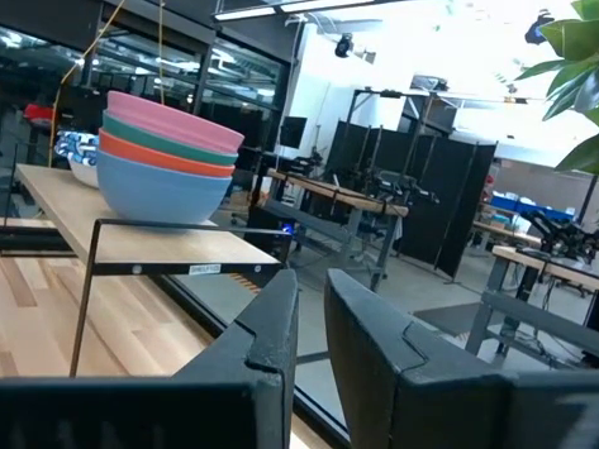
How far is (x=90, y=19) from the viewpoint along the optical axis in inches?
148.91

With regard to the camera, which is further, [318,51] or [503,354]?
[318,51]

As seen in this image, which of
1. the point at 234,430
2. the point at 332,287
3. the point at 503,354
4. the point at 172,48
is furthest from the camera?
the point at 172,48

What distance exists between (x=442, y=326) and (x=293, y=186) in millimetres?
1997

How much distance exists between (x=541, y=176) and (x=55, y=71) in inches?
205.34

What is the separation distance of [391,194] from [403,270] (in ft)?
5.241

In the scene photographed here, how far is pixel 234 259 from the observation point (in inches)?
15.60

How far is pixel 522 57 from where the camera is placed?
4579mm

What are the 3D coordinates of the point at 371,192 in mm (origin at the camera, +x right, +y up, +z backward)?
(627, 279, -3644)

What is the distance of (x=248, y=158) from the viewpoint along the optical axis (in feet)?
17.550

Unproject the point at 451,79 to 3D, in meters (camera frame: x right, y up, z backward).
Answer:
(1.780, 1.713, -4.885)

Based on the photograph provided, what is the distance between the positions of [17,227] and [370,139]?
12.568 ft

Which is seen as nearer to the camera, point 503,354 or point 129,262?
point 129,262

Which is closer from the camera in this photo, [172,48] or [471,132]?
[172,48]

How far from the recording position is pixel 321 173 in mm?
4130

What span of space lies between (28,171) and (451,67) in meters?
5.130

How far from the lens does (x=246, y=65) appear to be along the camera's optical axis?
5.078m

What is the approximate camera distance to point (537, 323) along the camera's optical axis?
2.478 metres

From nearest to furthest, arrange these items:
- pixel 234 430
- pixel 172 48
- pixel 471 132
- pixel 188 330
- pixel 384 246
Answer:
pixel 234 430, pixel 188 330, pixel 384 246, pixel 172 48, pixel 471 132

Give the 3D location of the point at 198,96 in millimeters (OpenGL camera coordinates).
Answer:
(-1196, 1506, -4763)

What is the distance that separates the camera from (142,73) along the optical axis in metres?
4.435

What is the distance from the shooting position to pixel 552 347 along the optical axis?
2771 millimetres

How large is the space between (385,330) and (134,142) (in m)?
0.359
